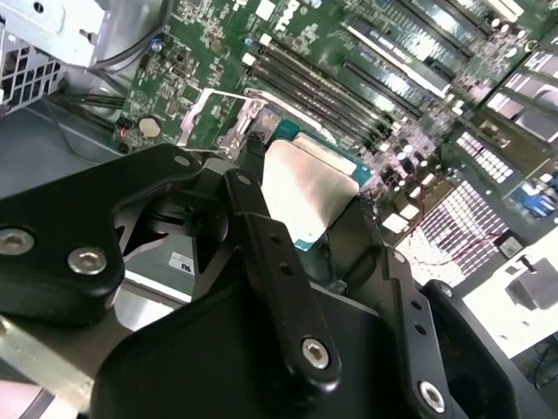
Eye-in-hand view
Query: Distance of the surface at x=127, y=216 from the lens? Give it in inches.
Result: 3 in
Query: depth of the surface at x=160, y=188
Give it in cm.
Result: 9 cm
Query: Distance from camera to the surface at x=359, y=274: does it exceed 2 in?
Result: Yes
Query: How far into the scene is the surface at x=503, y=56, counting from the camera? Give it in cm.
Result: 30 cm
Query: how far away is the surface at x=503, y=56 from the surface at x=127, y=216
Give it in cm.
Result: 34 cm
